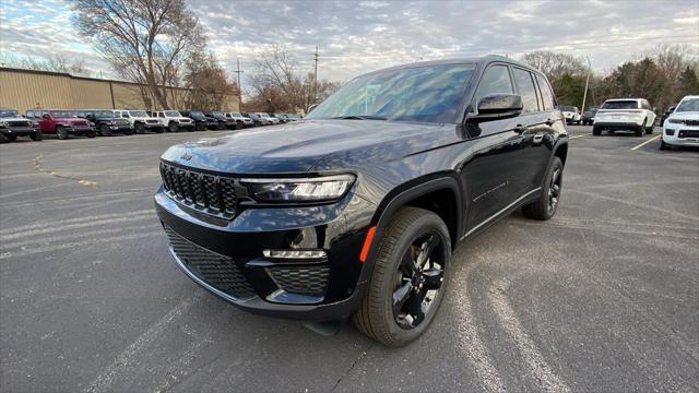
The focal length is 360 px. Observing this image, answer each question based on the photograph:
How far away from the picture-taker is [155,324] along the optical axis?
2453 mm

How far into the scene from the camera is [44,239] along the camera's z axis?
159 inches

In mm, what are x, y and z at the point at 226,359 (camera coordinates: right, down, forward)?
(-724, 962, 2105)

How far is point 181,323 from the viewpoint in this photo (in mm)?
2455

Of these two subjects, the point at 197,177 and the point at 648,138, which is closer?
the point at 197,177

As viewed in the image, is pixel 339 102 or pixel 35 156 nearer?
pixel 339 102

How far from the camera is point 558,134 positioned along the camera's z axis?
14.2 ft

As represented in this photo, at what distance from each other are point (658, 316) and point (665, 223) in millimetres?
2795

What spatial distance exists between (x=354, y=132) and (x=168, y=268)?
2.27 m

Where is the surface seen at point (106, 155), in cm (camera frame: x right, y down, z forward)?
(-821, -138, 1208)

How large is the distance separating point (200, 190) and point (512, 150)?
101 inches

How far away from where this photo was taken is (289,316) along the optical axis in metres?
1.73

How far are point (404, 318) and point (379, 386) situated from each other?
44 cm

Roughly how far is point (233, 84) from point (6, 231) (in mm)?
59262

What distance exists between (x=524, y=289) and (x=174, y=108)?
50021 mm

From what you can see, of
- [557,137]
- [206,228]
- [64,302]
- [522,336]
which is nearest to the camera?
[206,228]

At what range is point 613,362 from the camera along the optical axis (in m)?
2.03

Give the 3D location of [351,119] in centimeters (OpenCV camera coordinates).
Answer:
(1, -62, 287)

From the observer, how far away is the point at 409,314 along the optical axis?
223 cm

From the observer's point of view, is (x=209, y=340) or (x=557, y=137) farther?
(x=557, y=137)

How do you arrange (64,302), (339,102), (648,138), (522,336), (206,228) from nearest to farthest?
(206,228) → (522,336) → (64,302) → (339,102) → (648,138)

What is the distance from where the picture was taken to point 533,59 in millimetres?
71312

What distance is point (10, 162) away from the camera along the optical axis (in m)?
10.6
